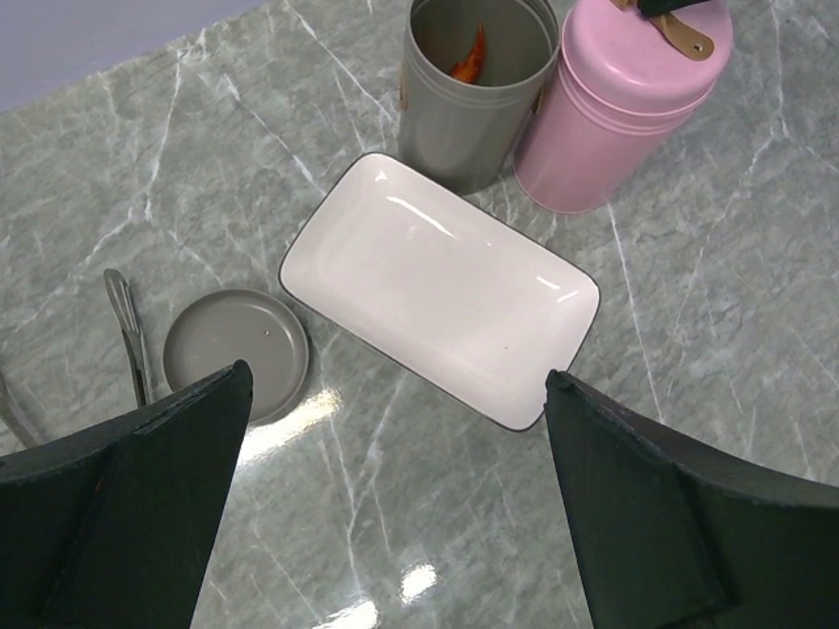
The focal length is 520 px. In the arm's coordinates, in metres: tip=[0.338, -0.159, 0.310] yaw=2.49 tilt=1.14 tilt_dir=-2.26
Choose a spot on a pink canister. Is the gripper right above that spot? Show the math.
Pink canister: at (615, 112)
Going straight down, the gripper lands at: (382, 427)
Offset right in the picture ~ 0.148 m
Offset up in the picture ~ 0.203 m
Picture right, in the arm's axes = (cos(yaw), sin(yaw)) = (cos(2.49), sin(2.49)) = (-0.795, 0.606)
Picture up, in the arm's axes = (-sin(yaw), cos(yaw)) = (-0.606, -0.795)
Move = offset right * picture right + offset up * picture up = 0.148 * (-0.795, 0.606) + 0.203 * (-0.606, -0.795) = (-0.241, -0.072) m
New position = tip + move = (0.338, -0.159) + (-0.241, -0.072) = (0.097, -0.231) m
Length of the move = sqrt((-0.241)**2 + (-0.072)**2) = 0.252 m
Lined up (within 0.02 m)? 0.252 >= 0.02, so no
